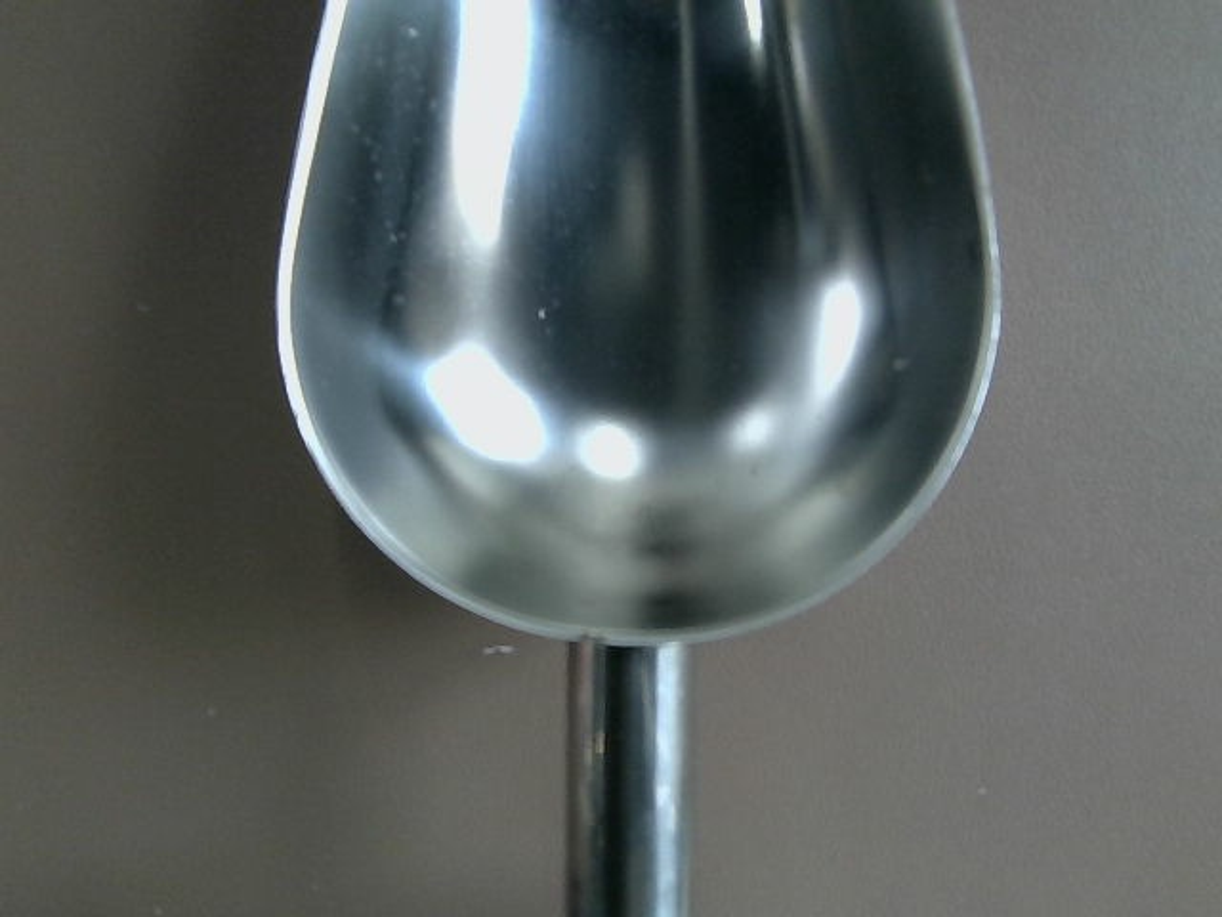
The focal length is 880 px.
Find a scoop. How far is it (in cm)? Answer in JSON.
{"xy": [638, 268], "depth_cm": 14.7}
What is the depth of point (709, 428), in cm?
14.4
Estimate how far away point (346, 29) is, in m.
0.13
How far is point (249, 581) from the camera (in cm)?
17.2
